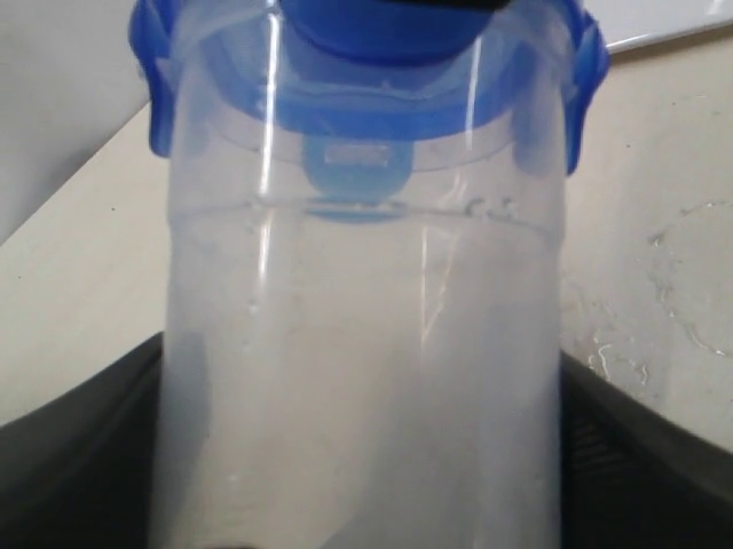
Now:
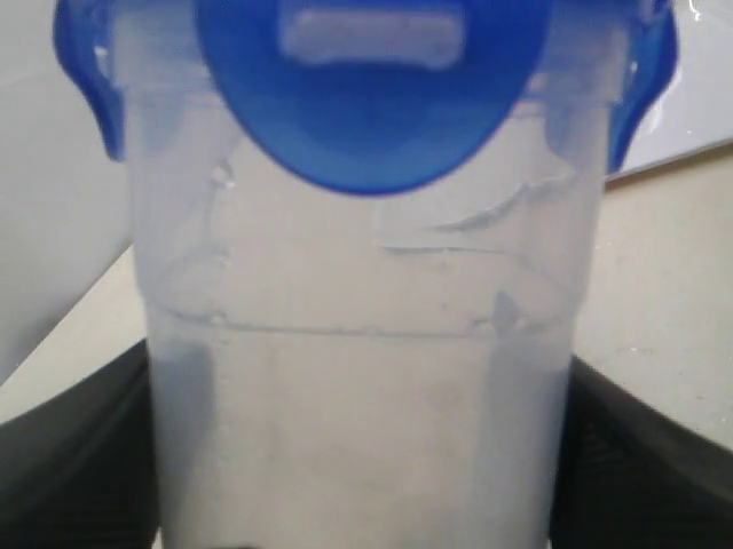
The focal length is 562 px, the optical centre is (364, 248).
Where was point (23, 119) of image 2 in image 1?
out of view
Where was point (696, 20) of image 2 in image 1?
out of view
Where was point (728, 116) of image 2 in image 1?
out of view
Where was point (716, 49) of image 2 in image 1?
out of view
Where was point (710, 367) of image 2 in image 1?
out of view
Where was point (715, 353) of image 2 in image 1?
out of view
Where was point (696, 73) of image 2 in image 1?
out of view
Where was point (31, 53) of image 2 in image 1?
out of view
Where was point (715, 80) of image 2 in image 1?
out of view
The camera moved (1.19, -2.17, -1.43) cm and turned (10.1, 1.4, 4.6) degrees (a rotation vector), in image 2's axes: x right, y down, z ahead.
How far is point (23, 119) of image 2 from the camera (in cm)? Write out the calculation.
Same point in image 1: out of view, so can't triangulate
Estimated depth ≈ 45.3 cm
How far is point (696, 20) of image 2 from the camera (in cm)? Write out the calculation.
Same point in image 1: out of view, so can't triangulate
Estimated depth ≈ 38.1 cm
